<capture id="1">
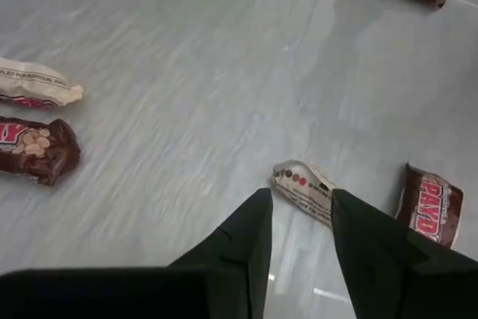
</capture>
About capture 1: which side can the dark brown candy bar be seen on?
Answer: left
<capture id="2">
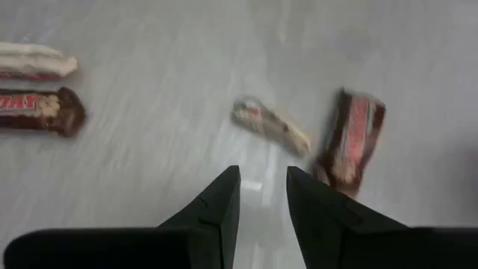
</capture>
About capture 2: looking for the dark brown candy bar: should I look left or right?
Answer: right
